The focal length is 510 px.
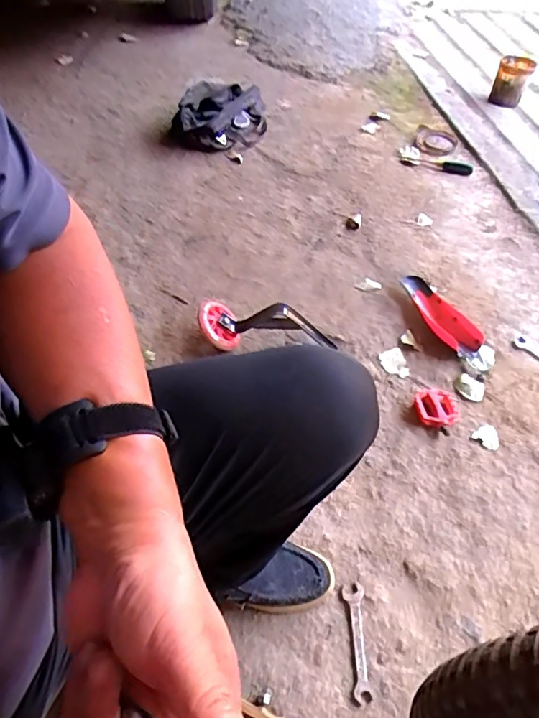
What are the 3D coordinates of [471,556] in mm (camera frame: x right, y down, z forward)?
(319, 312, 800)

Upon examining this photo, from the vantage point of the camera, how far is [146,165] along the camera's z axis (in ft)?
4.812

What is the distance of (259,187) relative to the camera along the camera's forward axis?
1.446 m

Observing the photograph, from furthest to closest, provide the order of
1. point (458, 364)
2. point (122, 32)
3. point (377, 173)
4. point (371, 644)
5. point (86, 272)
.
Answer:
point (122, 32), point (377, 173), point (458, 364), point (371, 644), point (86, 272)

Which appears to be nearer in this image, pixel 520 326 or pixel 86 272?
pixel 86 272

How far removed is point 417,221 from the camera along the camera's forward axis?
1.342m

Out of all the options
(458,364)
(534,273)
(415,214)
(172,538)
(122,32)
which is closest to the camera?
(172,538)

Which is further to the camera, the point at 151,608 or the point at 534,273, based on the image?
the point at 534,273

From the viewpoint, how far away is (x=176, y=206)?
4.415 ft

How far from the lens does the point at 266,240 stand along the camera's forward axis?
50.43 inches

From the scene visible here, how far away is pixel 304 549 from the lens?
0.770 meters

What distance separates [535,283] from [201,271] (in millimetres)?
767

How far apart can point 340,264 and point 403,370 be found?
33.9 centimetres

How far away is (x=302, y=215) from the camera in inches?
53.28

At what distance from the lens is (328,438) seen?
411 mm

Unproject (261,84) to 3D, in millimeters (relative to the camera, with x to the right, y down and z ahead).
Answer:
(-28, -1010, 1864)

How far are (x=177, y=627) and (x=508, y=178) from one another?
1528mm

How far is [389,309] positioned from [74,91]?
1317mm

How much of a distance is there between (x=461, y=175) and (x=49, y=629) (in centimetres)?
147.4

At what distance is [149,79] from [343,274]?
120.8cm

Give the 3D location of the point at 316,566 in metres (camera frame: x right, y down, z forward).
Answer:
(0.069, 0.304, 0.745)

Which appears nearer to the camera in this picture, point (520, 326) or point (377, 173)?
point (520, 326)

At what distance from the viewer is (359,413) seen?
426 mm
